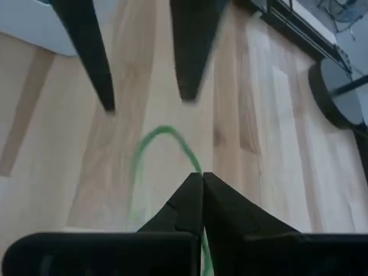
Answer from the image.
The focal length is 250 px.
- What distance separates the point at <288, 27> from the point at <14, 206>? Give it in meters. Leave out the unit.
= 0.530
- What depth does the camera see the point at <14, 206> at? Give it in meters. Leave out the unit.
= 0.160
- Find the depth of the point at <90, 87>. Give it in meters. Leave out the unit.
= 0.220
